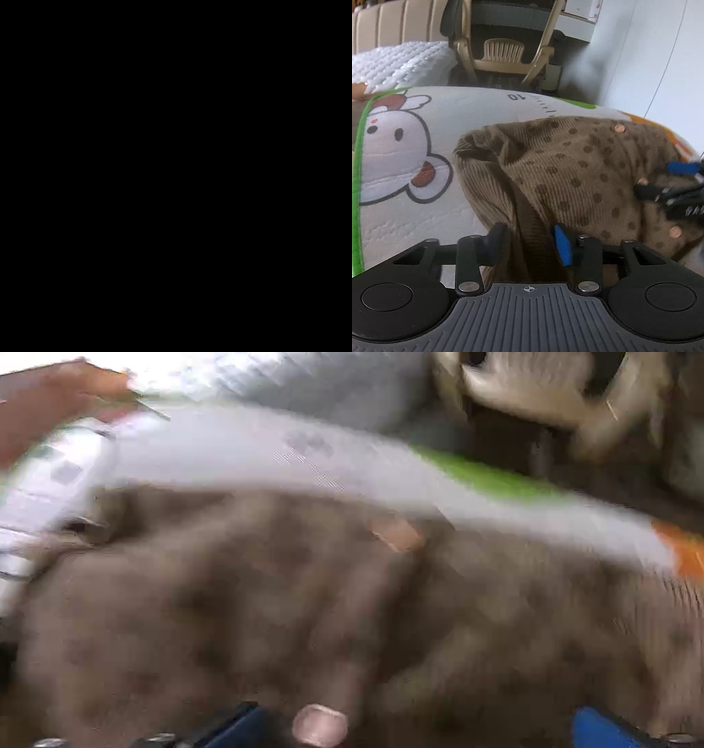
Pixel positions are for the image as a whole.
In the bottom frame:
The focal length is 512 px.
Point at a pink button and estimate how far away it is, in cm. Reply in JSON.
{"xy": [320, 725], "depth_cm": 14.4}
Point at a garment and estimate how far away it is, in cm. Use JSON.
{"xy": [343, 618], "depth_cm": 16.5}
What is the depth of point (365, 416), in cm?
81.2
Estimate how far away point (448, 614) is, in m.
0.167
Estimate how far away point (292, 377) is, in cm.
61.7
